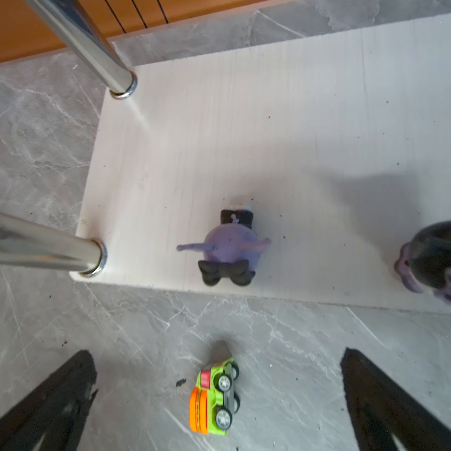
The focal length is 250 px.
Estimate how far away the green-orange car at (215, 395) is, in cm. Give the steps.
True size ≈ 3.6 cm
Opposite edges: (190, 395), (235, 396)
Size in pixels = √((235 - 190)² + (396 - 395)²) = 45 px
Depth = focal length × true size / size in pixels = 250 × 3.6 / 45 = 20.0 cm
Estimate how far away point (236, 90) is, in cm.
21.5
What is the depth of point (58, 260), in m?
0.172
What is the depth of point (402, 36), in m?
0.188
